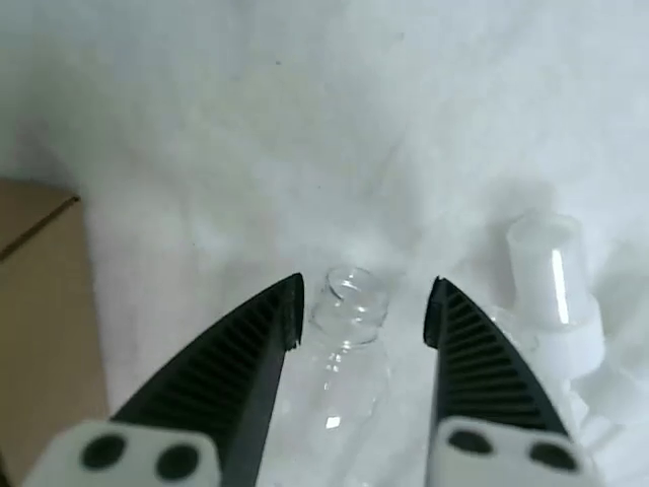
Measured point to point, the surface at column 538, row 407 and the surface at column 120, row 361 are 14.0 cm apart.
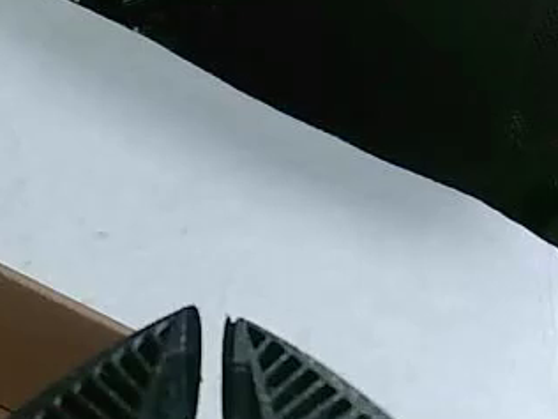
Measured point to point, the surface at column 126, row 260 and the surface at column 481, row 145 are 30.4 cm apart.
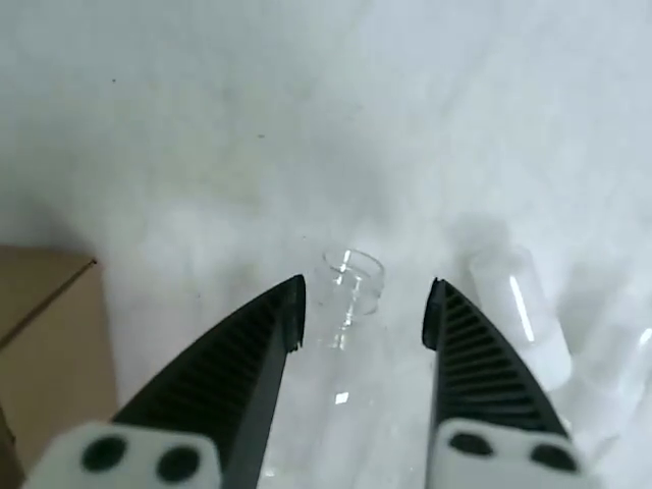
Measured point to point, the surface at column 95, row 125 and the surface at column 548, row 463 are 13.5 cm apart.
